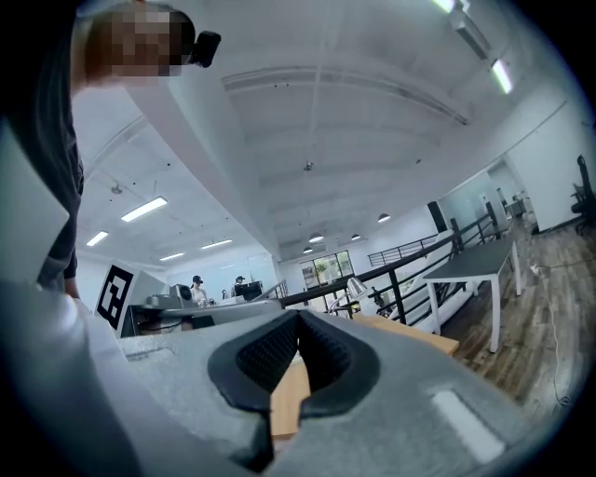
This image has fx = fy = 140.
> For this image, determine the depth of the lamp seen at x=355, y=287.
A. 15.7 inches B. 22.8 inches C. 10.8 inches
A
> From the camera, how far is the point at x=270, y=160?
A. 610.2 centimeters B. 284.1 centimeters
B
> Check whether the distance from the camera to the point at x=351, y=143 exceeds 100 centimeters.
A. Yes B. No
A
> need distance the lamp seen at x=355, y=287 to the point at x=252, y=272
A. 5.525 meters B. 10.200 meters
A
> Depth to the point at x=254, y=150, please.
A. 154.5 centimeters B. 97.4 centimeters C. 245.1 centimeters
C
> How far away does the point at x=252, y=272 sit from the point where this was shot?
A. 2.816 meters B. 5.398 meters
B
